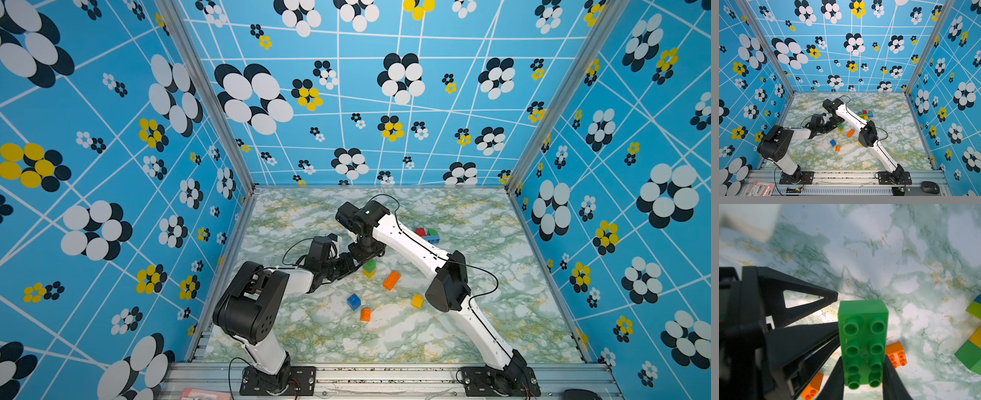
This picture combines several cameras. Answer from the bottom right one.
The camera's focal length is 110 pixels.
### Width across the green oblong lego brick seen at (862, 340), please.
31 millimeters

### how long is the thing, the green oblong lego brick seen at (862, 340)
63 millimeters

### Tell me the distance between the camera and the green oblong lego brick seen at (862, 340).
74 millimeters

